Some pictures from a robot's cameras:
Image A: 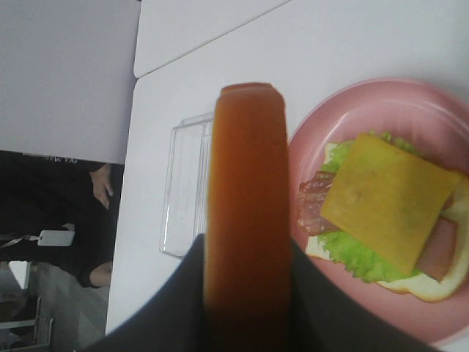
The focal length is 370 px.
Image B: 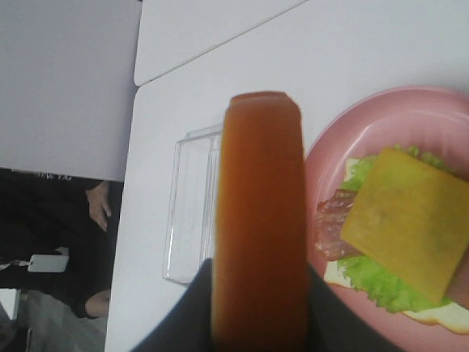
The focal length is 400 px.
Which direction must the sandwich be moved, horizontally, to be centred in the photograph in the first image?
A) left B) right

A) left

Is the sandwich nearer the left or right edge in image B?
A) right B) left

A) right

